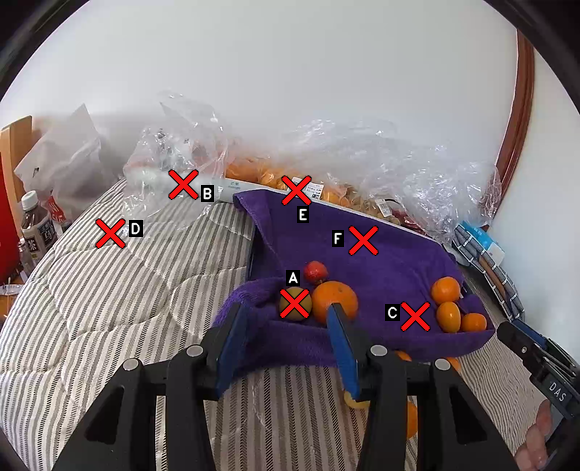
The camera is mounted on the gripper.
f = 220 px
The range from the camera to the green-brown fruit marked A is 0.171 m.
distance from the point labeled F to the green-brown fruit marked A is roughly 0.191 m
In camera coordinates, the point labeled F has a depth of 0.318 m.
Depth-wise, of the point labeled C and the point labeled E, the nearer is the point labeled C.
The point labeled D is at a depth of 0.196 m.
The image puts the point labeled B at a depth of 0.245 m.
